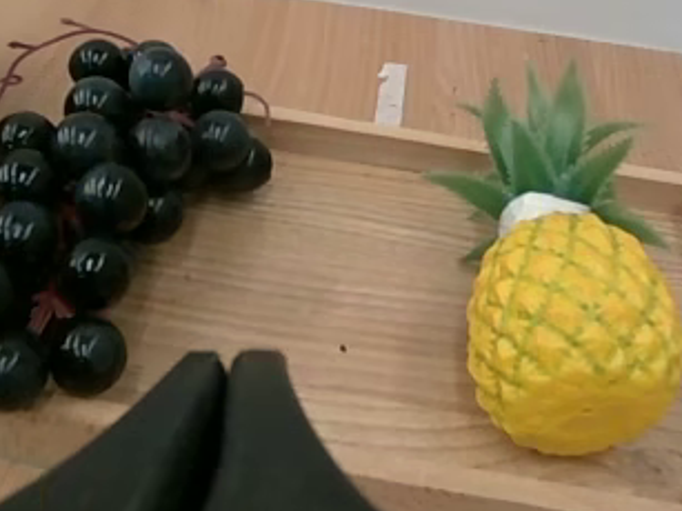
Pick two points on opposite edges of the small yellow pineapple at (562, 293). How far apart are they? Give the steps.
True size ≈ 10.1 cm
Edge pixels: (520, 120), (601, 450)
Size in the image = sqrt((601 - 520)^2 + (450 - 120)^2) = 340 px
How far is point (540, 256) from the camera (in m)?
0.23
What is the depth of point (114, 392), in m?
0.25
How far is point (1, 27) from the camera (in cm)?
43.0
